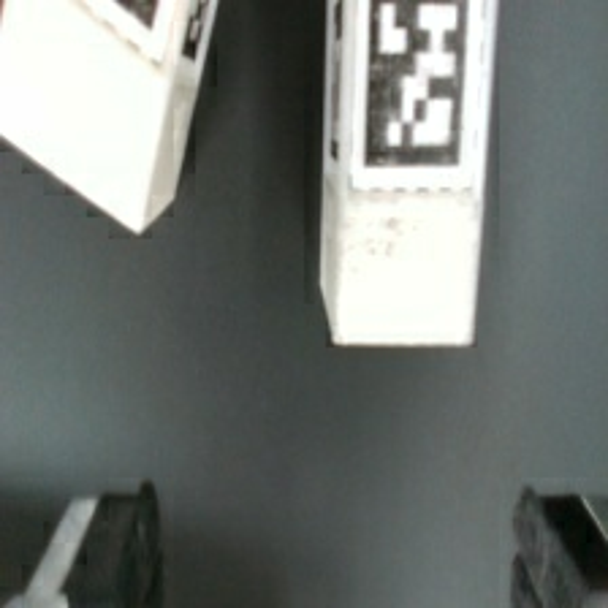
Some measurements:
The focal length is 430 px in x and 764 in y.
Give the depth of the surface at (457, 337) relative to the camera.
Close to 92 mm.
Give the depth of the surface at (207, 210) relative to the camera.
Close to 115 mm.
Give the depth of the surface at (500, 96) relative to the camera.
Close to 117 mm.
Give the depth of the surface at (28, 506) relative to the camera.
Close to 122 mm.
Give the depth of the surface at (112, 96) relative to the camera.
Close to 80 mm.
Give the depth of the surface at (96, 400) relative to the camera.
Close to 120 mm.
